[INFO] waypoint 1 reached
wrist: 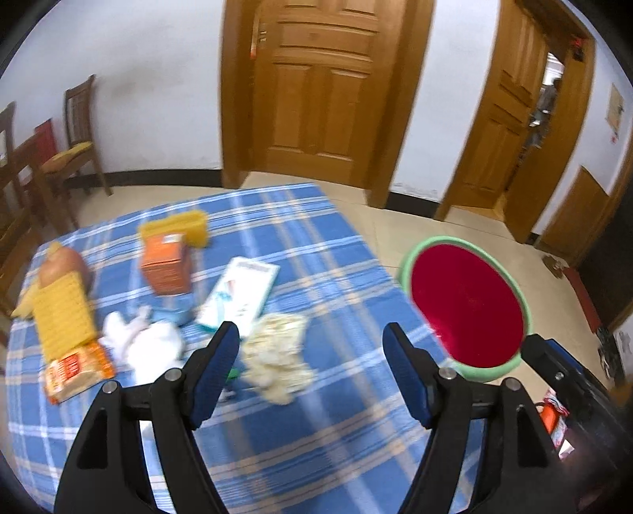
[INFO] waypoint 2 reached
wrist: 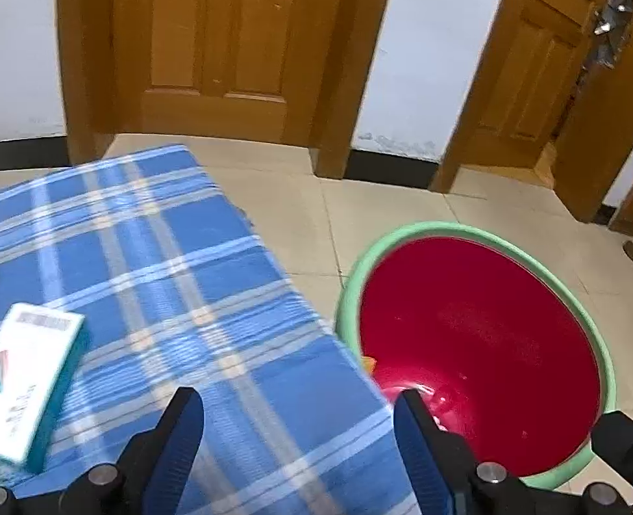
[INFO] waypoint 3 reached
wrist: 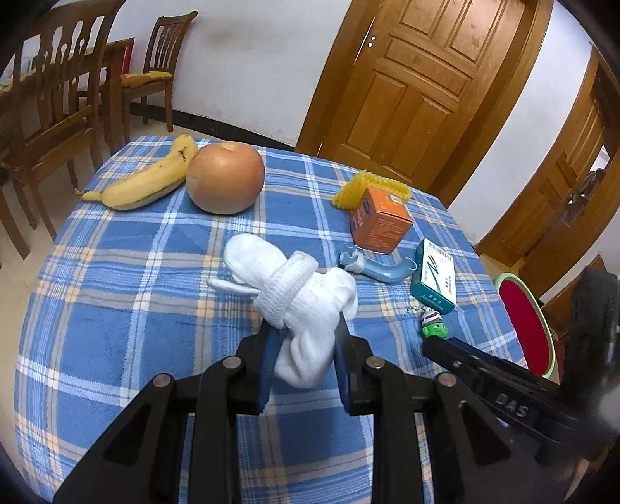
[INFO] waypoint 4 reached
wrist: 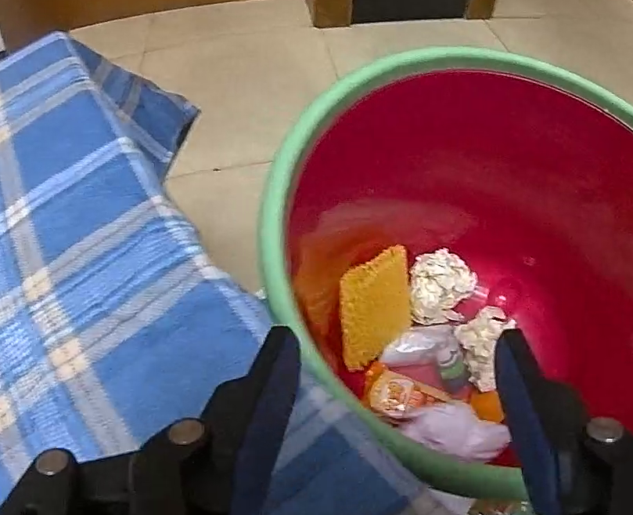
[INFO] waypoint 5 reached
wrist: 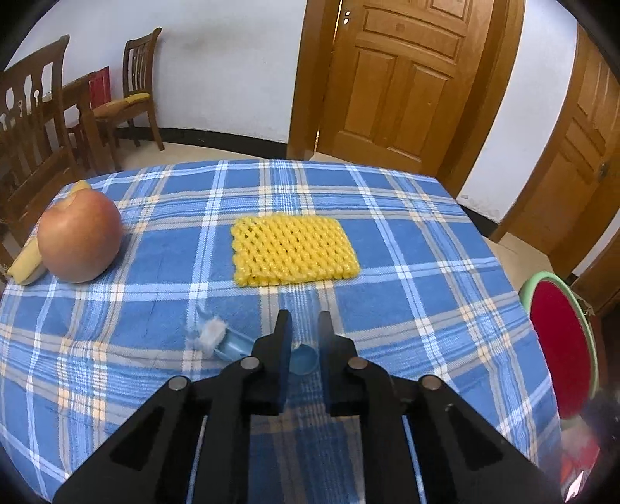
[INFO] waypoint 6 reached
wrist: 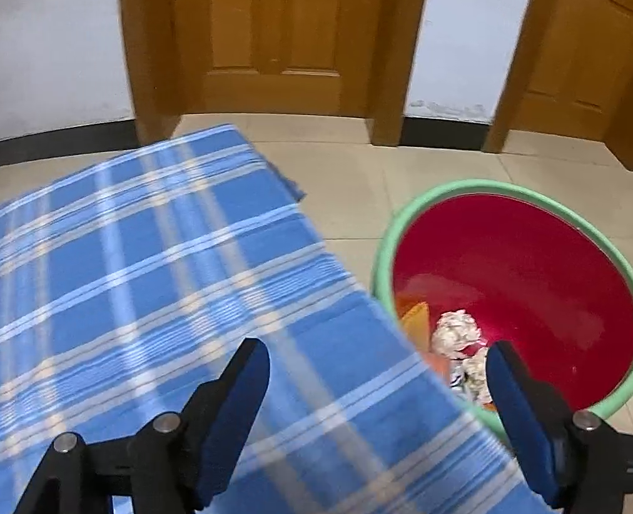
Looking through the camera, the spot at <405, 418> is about nineteen centimetres away.
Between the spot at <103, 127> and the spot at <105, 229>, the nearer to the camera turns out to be the spot at <105, 229>.
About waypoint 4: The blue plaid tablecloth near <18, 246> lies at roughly eighteen centimetres from the camera.
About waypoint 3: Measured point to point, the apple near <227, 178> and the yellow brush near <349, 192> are fourteen centimetres apart.
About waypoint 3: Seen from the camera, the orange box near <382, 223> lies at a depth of twenty-two centimetres.
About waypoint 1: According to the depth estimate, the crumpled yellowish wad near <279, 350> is sixteen centimetres from the camera.
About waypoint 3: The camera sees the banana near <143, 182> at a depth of seventeen centimetres.
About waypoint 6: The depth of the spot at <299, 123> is one hundred forty-six centimetres.
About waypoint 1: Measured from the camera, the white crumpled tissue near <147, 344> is sixteen centimetres away.
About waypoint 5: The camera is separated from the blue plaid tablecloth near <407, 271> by eighteen centimetres.
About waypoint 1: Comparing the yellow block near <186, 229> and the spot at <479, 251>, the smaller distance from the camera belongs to the yellow block near <186, 229>.
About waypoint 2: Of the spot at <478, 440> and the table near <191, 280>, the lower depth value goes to the table near <191, 280>.
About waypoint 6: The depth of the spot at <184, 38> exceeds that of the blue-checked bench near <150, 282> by one hundred centimetres.
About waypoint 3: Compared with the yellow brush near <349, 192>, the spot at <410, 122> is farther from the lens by ninety-four centimetres.
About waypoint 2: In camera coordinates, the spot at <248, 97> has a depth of one hundred thirty-nine centimetres.
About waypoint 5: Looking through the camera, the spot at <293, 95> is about one hundred centimetres away.
